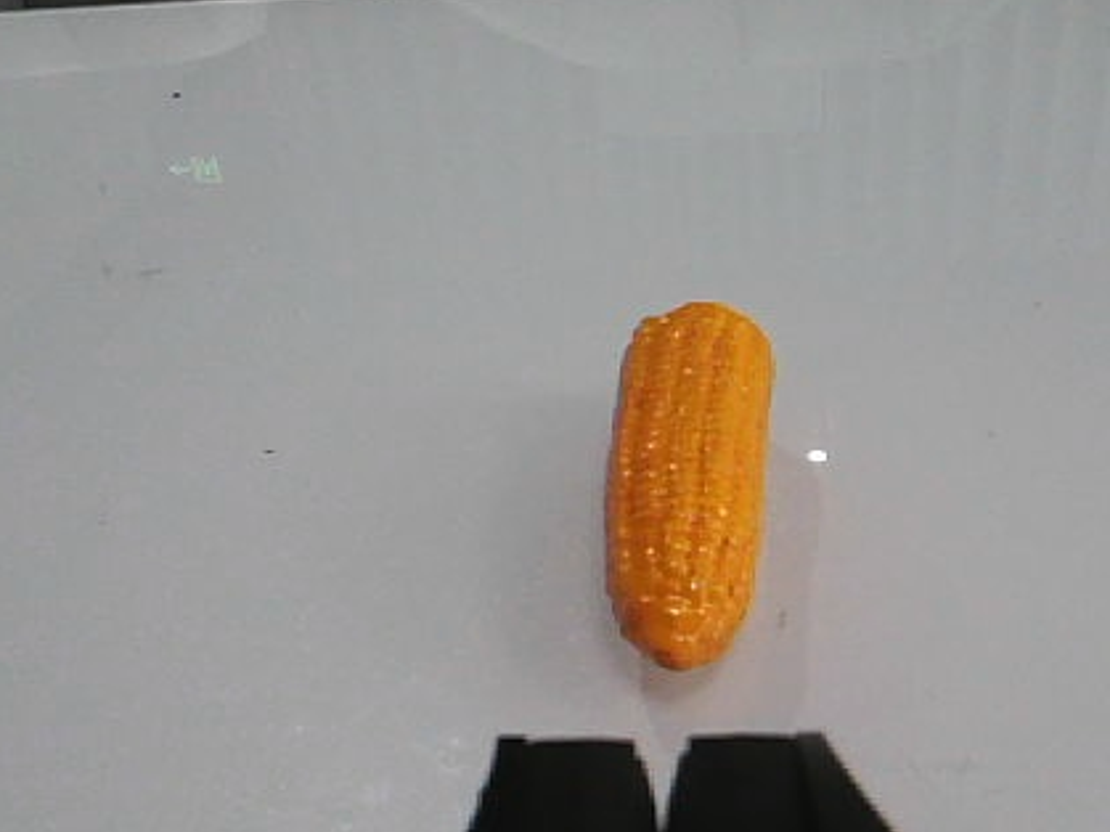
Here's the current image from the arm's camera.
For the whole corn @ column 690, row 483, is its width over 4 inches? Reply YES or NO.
NO.

